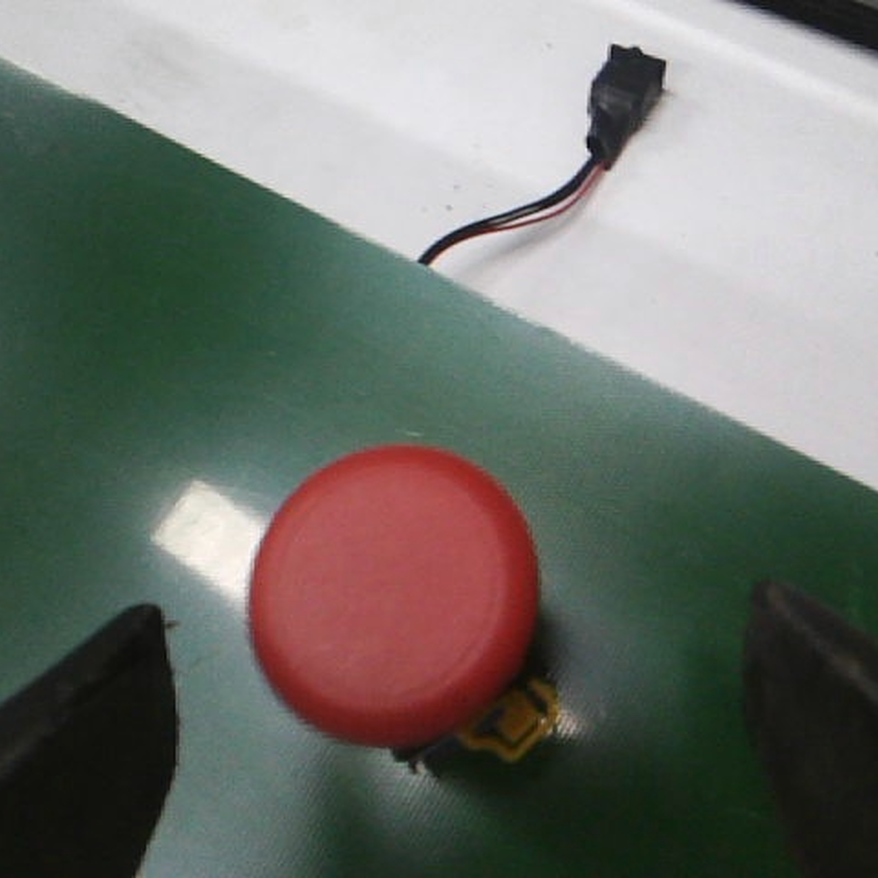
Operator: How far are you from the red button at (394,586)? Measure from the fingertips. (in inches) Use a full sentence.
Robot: The Euclidean distance from the gripper fingertips to the red button at (394,586) is 0.7 inches.
